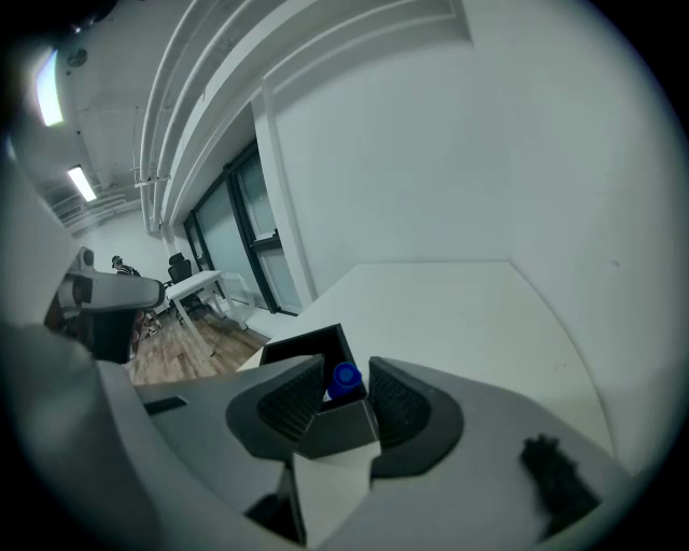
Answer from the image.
> I'd like the distance from the camera to the white table @ (200, 282).
51.6 inches
> How far back from the lens is pixel (472, 356)?
7.5 inches
> How far from the camera would you say pixel (413, 356) is?
8.9 inches
> the depth at pixel (298, 283)?
37.2 inches
> Pixel (248, 156) is how far from the camera?
41.4 inches
> Is pixel (312, 229) more distant from the camera than 13 inches? Reply YES or NO.
YES
> What is the true 3D distance from pixel (312, 229) to the white table @ (200, 282)?
56.2 inches
> Estimate the distance between the camera and pixel (445, 304).
12.8 inches
